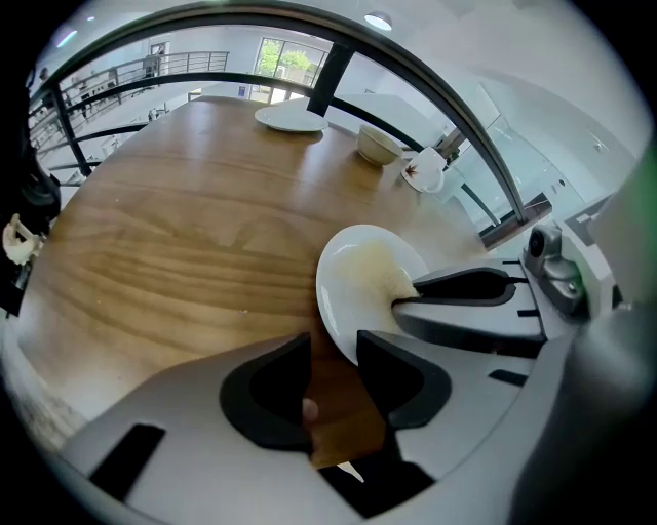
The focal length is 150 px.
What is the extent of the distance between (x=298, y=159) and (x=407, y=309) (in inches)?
8.97

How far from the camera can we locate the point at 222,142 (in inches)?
6.23

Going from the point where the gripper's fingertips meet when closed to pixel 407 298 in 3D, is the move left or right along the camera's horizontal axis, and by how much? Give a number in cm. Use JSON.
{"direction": "right", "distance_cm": 5.1}

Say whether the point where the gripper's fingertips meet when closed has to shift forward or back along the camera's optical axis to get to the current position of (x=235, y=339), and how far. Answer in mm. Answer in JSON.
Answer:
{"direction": "back", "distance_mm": 23}

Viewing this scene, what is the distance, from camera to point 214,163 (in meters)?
0.14

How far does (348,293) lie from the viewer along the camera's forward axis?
0.418 feet

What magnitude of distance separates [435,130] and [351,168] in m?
2.21

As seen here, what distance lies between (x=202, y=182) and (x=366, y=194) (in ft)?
0.70

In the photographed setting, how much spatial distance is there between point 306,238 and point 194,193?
122mm

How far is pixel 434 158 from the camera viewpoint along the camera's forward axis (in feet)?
0.90

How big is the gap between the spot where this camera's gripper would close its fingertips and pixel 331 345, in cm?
1.4

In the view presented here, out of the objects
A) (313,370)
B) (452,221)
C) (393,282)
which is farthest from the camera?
(452,221)

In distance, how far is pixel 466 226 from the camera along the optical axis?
420 millimetres

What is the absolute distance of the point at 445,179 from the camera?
34.1 centimetres

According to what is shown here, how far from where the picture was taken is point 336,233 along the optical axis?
0.16 metres

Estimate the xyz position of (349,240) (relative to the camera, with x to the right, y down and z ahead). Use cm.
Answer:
(1.8, -2.0, 15.0)

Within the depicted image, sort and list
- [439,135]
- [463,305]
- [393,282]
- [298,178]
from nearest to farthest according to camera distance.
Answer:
[463,305]
[393,282]
[298,178]
[439,135]

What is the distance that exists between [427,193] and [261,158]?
0.41 metres

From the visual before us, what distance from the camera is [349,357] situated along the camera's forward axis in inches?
3.97

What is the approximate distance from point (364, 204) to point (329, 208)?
0.06 metres

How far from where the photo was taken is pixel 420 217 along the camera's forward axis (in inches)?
10.52

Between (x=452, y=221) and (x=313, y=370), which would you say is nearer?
(x=313, y=370)

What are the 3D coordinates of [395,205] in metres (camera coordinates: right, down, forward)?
(0.111, -0.094, 0.245)

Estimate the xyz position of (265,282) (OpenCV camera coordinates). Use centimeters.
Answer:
(-5.0, 1.7, 11.2)

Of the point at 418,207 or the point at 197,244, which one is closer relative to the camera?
the point at 197,244

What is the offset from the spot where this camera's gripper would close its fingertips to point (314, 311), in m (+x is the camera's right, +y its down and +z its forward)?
(-0.021, -0.014, 0.007)

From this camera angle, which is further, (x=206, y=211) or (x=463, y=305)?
(x=206, y=211)
